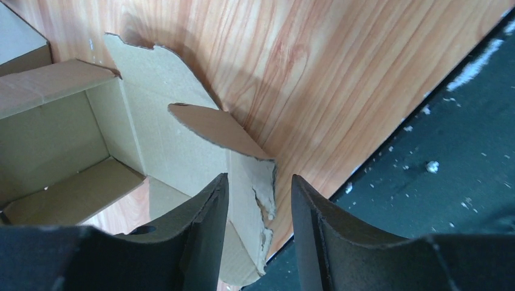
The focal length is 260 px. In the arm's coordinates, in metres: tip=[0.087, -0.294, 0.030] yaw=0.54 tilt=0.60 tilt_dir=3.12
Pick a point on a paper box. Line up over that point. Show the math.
Paper box: at (18, 57)
Where the gripper would land: (277, 158)
Gap right in the image: about -0.223 m
Gap up in the image: about 0.038 m
Image right, in the arm's axes = (cos(yaw), sin(yaw)) = (cos(0.54), sin(0.54)) = (0.858, 0.514)
Image up, in the arm's axes = (-sin(yaw), cos(yaw)) = (-0.514, 0.858)
Move = gap right * image right + gap up * image up = -0.223 * (0.858, 0.514) + 0.038 * (-0.514, 0.858) = (-0.211, -0.082) m
New position = tip + move = (0.087, -0.294) + (-0.211, -0.082) = (-0.124, -0.376) m
Length of the move = sqrt((-0.211)^2 + (-0.082)^2) = 0.226 m
Lined up before the move (within 0.02 m)? 0.226 >= 0.02, so no
